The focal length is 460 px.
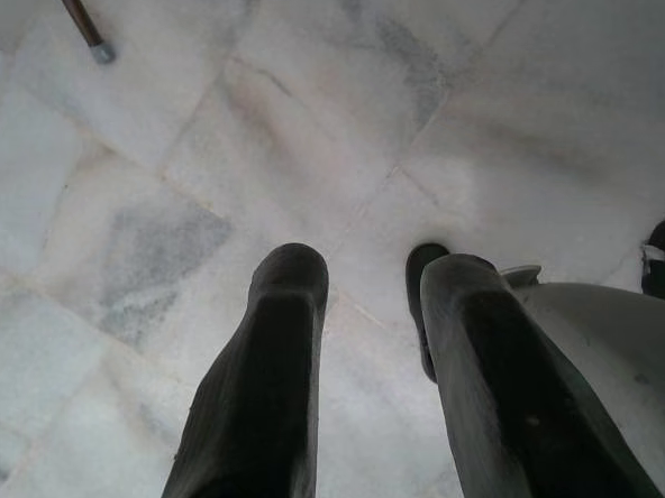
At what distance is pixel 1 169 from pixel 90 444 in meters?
0.426

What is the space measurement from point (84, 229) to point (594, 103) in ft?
2.317

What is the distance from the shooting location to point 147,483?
0.716 meters

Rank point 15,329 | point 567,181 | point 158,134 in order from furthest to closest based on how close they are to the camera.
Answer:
point 15,329 > point 158,134 > point 567,181

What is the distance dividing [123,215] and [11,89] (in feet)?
0.774

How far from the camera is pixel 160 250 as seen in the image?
66.9 cm

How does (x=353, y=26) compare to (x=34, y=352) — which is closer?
(x=353, y=26)

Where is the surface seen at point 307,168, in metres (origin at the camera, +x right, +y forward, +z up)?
(-0.034, 0.628, 0.107)

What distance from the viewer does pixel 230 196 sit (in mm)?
646

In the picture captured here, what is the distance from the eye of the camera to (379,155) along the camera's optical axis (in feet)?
2.018

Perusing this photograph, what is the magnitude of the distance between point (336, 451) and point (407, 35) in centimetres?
57.2

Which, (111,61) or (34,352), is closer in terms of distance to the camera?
(111,61)

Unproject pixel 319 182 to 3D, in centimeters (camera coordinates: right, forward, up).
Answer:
(-1.7, 62.7, 8.9)

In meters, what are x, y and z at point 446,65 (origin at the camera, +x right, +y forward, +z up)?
(0.145, 0.596, 0.234)

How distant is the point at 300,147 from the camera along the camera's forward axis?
62.6cm

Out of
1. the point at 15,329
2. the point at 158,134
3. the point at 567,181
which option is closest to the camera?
the point at 567,181

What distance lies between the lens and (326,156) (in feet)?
2.045

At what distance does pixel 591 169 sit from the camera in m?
0.588

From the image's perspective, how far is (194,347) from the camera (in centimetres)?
67.9

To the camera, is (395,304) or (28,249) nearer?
(395,304)

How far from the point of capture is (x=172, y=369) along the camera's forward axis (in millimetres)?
688

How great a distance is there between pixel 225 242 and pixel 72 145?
0.257 meters

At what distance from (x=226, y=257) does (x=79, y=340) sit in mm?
261
